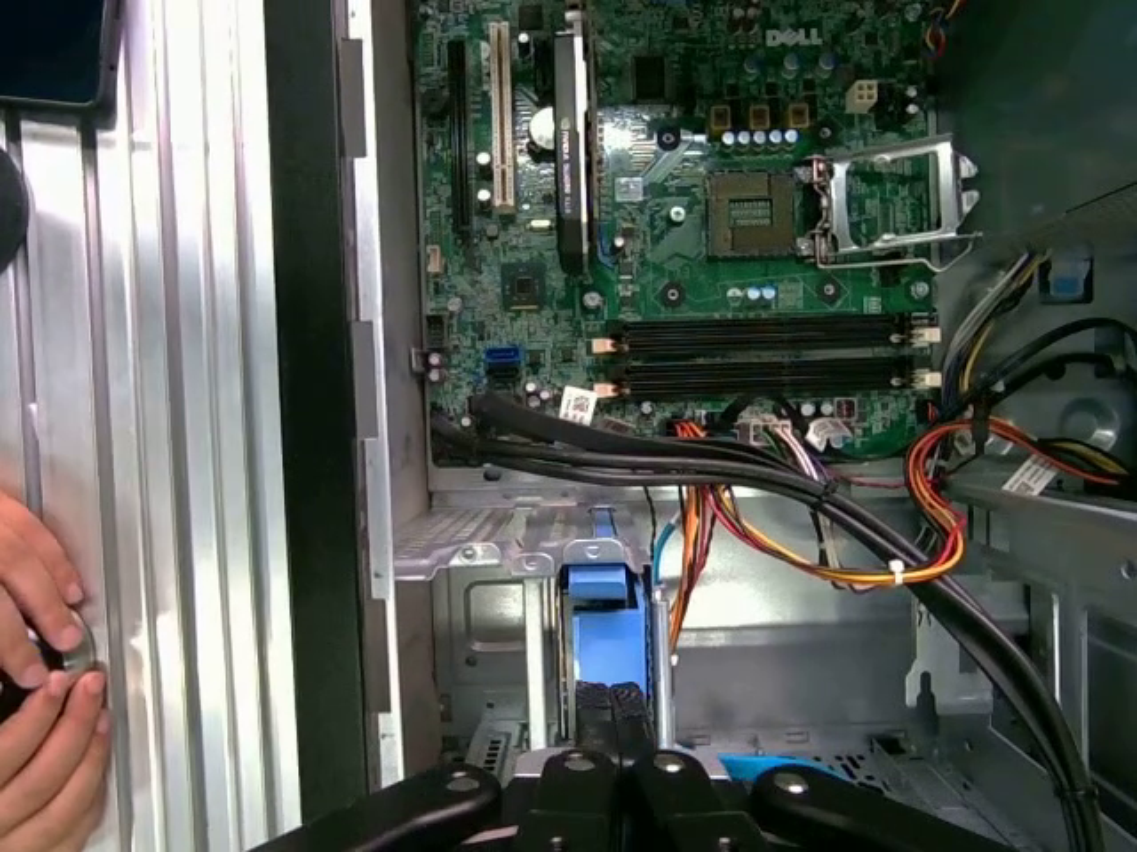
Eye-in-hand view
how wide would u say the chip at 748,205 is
About 4.0 cm across.
